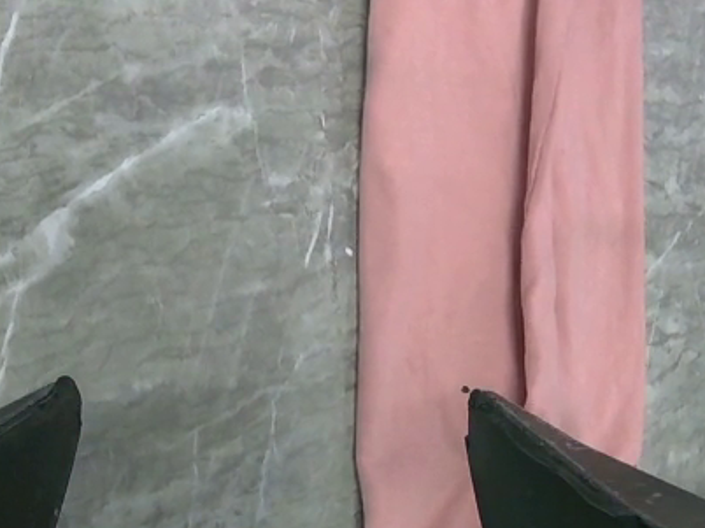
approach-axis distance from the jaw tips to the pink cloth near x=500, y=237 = 0.164 meters
